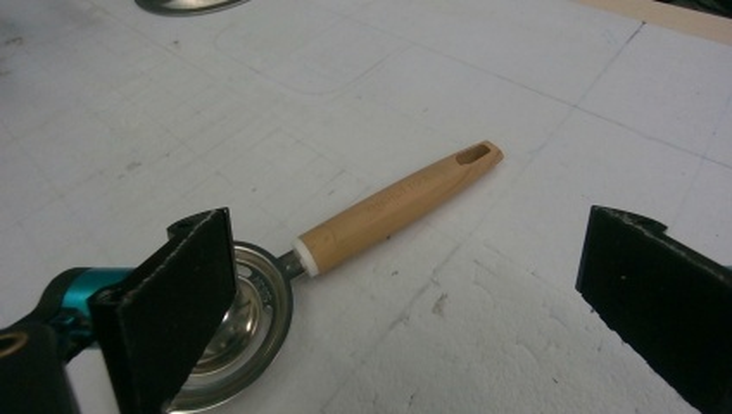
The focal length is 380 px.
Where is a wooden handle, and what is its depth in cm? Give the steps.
Position in the image: (366, 223)
Edge pixels: (390, 187), (410, 223)
Size in pixels = √((410 − 390)² + (223 − 187)²) = 41 px
Physical size ≈ 2.0 cm
Depth = focal length × physical size ÷ size in pixels = 380 × 2.0 ÷ 41 = 18.5 cm
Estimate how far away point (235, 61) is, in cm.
29.3
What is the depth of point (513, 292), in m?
0.164
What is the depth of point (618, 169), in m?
0.203
